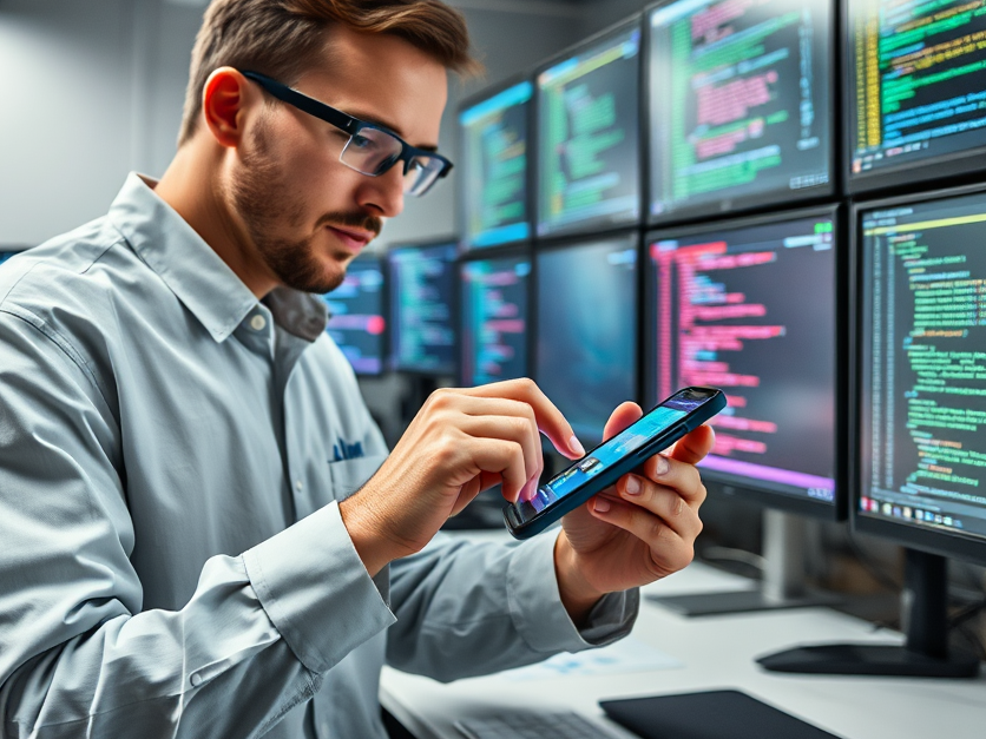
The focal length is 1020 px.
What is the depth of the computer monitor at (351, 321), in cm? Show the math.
Opposite edges: (360, 255), (364, 375)
Physical span ≈ 39.9 cm
Apparent span = √((364 - 360)² + (375 - 255)²) = 120 px
Depth = focal length · physical span / apparent span = 1020 · 39.9 / 120 = 339.1 cm
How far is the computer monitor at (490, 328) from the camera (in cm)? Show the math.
Opposite edges: (495, 258), (497, 381)
Physical span ≈ 25.1 cm
Apparent span = √((497 - 495)² + (381 - 258)²) = 123 px
Depth = focal length · physical span / apparent span = 1020 · 25.1 / 123 = 208.1 cm
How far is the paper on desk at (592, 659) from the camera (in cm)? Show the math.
Opposite edges: (499, 674), (676, 658)
Physical span ≈ 21.2 cm
Apparent span = √((676 - 499)² + (674 - 658)²) = 178 px
Depth = focal length · physical span / apparent span = 1020 · 21.2 / 178 = 121.5 cm
